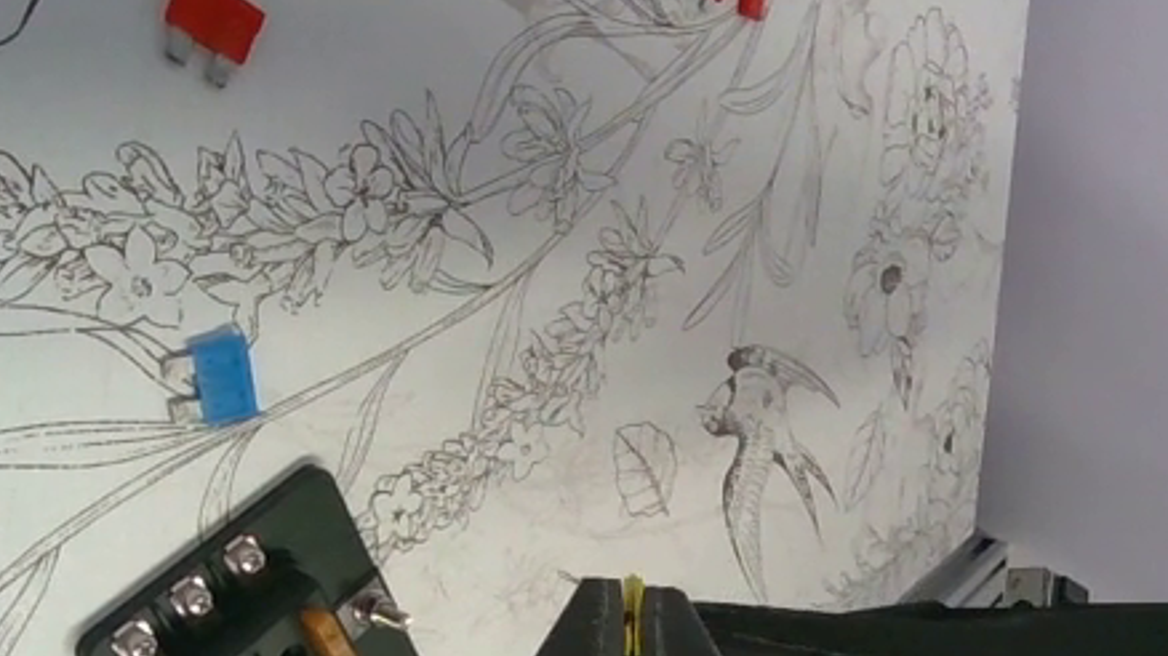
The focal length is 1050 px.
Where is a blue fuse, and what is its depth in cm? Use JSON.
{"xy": [214, 366], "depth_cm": 23.2}
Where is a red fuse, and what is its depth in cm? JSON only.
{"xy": [209, 20], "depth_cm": 21.4}
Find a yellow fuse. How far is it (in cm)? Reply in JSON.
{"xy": [321, 628], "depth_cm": 23.9}
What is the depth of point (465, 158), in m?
0.282
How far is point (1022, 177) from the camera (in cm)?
65.0
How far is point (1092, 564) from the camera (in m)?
0.702
